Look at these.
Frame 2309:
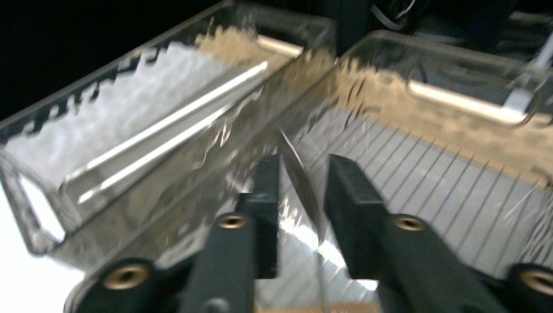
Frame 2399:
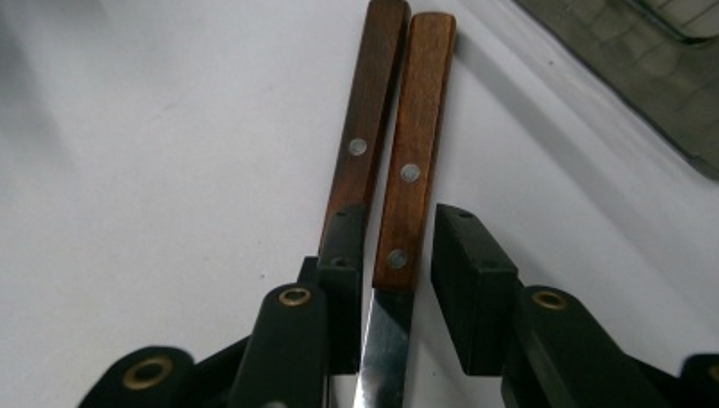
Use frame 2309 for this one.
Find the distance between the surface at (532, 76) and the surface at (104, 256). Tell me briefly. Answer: 27.9 cm
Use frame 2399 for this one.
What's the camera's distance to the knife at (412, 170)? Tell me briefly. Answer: It's about 12.3 cm away.
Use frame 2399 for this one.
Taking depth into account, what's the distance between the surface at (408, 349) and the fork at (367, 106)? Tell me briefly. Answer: Best guess: 8.0 cm.
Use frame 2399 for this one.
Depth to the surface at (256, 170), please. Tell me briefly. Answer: Roughly 14.4 cm.
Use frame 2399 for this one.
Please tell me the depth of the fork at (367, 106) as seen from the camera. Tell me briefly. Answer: Approximately 13.3 cm.
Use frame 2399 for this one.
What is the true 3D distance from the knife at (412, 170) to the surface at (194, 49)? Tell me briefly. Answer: Around 11.2 cm, point to point.
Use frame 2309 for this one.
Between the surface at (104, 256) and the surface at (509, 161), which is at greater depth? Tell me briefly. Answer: The surface at (509, 161) is further.
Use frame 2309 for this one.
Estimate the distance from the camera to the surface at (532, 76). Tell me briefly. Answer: Its depth is about 17.0 cm.
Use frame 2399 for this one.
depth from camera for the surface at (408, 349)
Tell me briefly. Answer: It's 11.8 cm away.
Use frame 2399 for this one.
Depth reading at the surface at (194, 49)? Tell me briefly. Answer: Approximately 16.5 cm.
